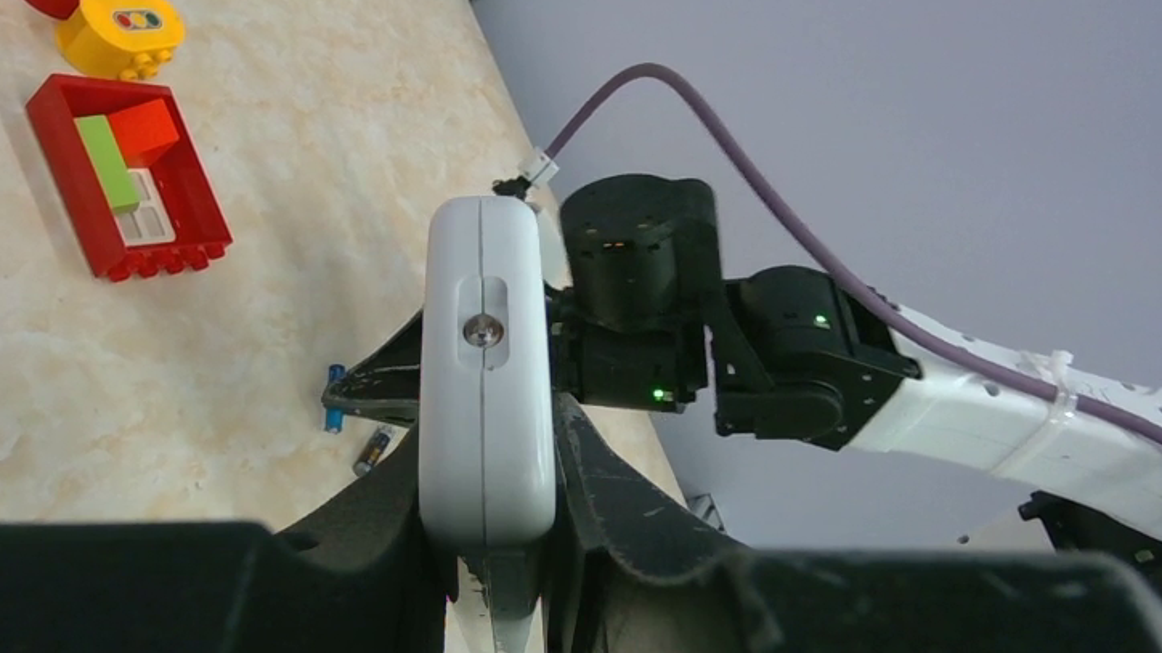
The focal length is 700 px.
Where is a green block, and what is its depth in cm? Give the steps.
Pixel: (95, 127)
Opposite edges: (89, 117), (128, 210)
Apparent size = sqrt((128 - 89)^2 + (210 - 117)^2) = 101 px
True size ≈ 5.2 cm
Depth = focal length * true size / apparent size = 700 * 5.2 / 101 = 36.0 cm
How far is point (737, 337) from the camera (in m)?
0.312
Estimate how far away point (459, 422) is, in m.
0.087
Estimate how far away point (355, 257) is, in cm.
51.1
